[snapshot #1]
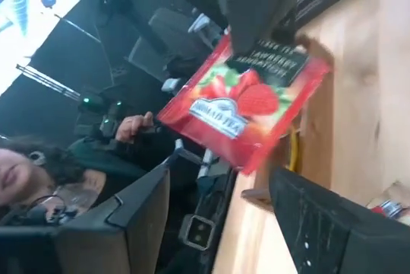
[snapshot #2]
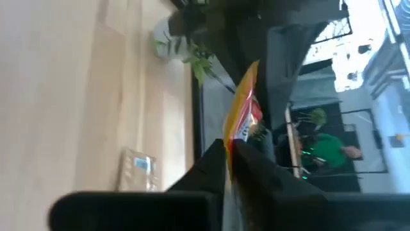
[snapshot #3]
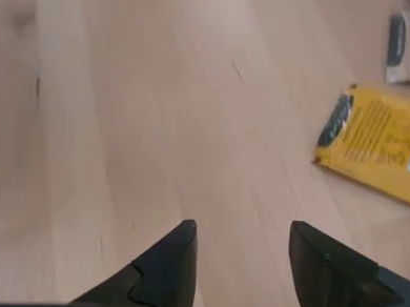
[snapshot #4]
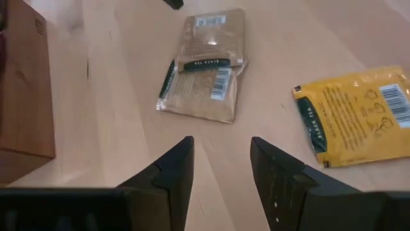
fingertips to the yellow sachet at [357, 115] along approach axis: 38 mm
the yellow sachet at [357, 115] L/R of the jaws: Right
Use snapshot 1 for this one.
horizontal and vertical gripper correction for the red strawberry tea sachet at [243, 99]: Right 14 mm, then up 26 mm
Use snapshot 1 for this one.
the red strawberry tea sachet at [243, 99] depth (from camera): 140 mm
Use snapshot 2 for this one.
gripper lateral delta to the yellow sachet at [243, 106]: Right 11 mm
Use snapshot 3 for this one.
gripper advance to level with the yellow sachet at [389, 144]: 108 mm
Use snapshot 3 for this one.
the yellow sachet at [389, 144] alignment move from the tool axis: Right 98 mm, then up 8 mm
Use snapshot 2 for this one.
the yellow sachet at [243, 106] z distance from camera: 112 mm
